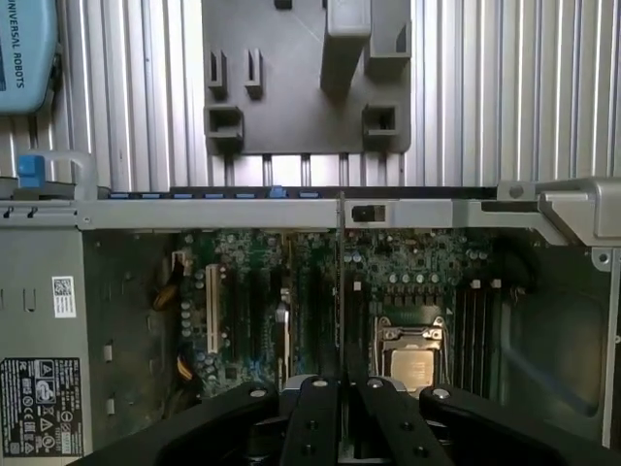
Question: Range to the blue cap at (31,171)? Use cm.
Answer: 23.0 centimetres

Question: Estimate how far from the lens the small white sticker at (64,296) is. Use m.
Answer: 0.233 metres

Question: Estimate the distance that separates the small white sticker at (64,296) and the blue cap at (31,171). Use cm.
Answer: 7.9 centimetres

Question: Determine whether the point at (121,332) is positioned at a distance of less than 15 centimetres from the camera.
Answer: No

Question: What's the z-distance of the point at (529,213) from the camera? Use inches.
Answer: 9.6 inches

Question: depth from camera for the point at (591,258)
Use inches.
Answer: 9.2 inches

